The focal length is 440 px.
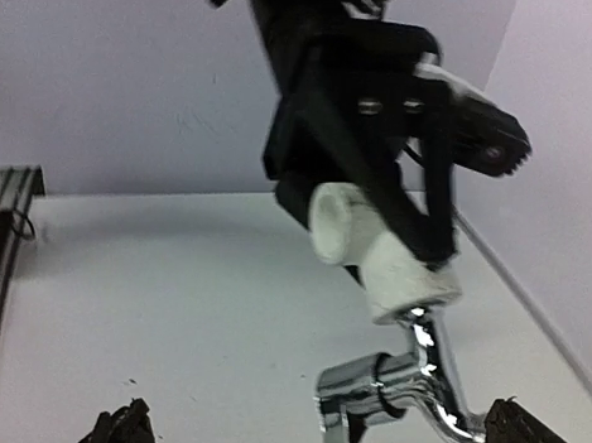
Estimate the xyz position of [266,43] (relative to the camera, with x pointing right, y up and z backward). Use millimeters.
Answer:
(-17, 97, -225)

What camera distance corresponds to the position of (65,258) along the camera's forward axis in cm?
50.8

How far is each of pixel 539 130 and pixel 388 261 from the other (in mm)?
601

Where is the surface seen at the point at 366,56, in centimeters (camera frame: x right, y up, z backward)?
(3.0, 7.1, -17.5)

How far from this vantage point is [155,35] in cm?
52.9

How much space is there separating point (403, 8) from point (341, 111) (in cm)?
54.4

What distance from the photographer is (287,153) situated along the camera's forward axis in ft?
0.662

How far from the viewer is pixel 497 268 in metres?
0.681

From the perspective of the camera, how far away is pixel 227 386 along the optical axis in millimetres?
418

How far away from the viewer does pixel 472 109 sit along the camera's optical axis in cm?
21.5

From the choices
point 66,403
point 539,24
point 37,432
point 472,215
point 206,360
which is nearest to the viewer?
point 37,432

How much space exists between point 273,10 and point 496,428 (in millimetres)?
223

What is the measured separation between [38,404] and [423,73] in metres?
0.429

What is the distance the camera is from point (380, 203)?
0.519 ft

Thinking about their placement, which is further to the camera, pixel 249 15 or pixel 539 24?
pixel 539 24

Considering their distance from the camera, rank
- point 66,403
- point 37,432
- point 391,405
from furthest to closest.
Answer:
point 66,403
point 37,432
point 391,405

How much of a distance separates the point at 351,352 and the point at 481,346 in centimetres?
18.2

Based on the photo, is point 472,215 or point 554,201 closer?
point 554,201

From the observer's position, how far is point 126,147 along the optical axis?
24.19 inches

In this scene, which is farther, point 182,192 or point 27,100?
point 182,192

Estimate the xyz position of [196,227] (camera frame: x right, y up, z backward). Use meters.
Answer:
(-0.142, -0.009, -0.611)

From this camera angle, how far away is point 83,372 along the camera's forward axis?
0.391m

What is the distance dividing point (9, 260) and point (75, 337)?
157mm
